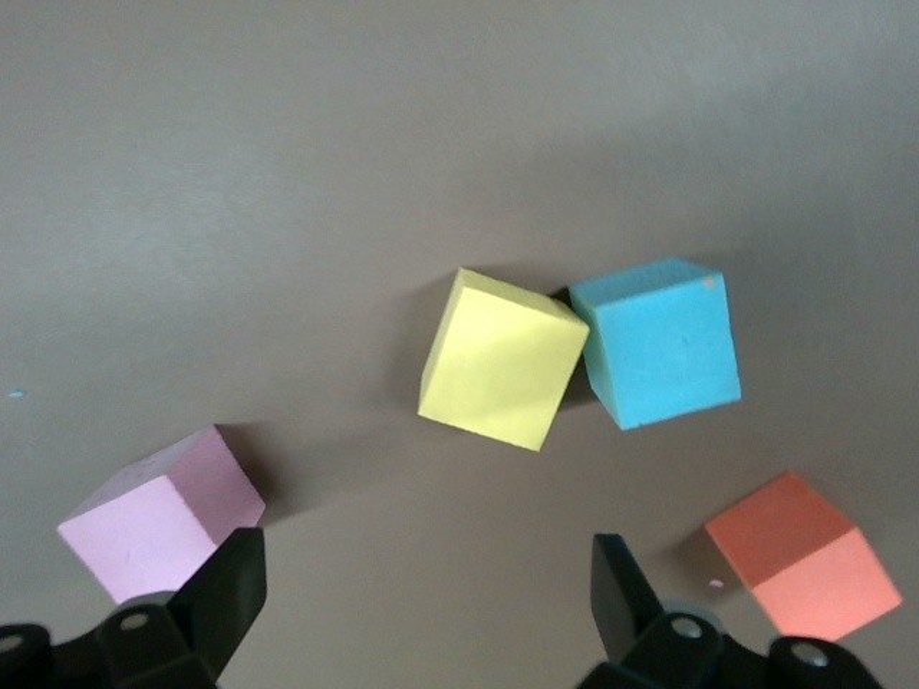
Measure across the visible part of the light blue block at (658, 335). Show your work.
Real size ~ 7.6 cm
Edge pixels: (641, 267), (678, 414)
Size in pixels = sqrt((678 - 641)**2 + (414 - 267)**2) = 152 px
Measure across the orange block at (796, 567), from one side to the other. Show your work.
Real size ~ 6.2 cm
Edge pixels: (755, 597), (855, 527)
Size in pixels = sqrt((855 - 755)**2 + (597 - 527)**2) = 122 px
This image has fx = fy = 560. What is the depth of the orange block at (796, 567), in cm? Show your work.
Distance from the camera = focal length * real size / size in pixels = 560 * 6.2 / 122 = 28.5 cm
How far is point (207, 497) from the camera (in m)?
0.282
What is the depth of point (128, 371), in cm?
30.3
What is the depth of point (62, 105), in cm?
26.4
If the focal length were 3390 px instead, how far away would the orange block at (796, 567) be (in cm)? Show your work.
Distance from the camera = focal length * real size / size in pixels = 3390 * 6.2 / 122 = 172.3 cm
